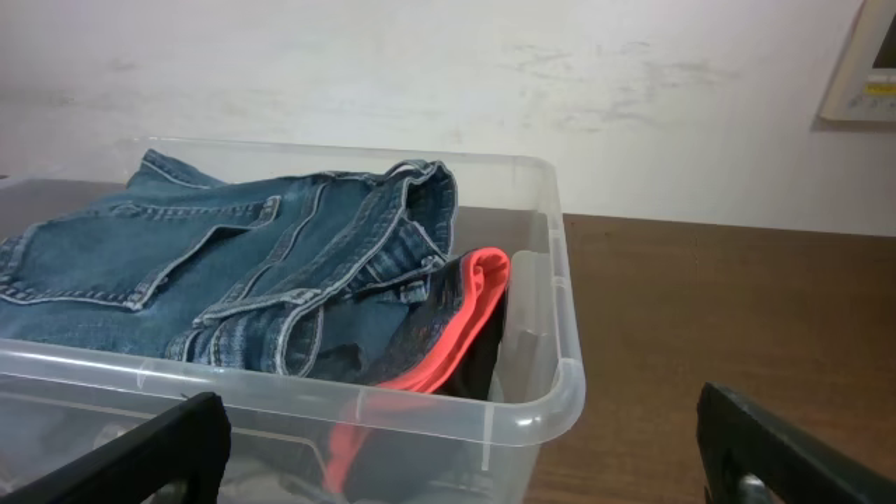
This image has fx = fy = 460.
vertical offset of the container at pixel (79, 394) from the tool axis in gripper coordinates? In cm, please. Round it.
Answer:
down: 5
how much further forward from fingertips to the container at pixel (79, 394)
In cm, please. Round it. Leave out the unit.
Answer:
6
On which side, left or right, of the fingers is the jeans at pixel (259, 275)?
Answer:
left
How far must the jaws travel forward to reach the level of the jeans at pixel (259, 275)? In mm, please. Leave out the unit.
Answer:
155
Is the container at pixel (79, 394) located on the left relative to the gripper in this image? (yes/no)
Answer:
Yes.
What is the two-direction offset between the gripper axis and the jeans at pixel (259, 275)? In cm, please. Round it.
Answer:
left: 11; down: 5
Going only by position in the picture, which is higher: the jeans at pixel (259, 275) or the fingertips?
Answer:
The jeans at pixel (259, 275).
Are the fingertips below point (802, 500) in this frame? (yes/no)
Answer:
No.
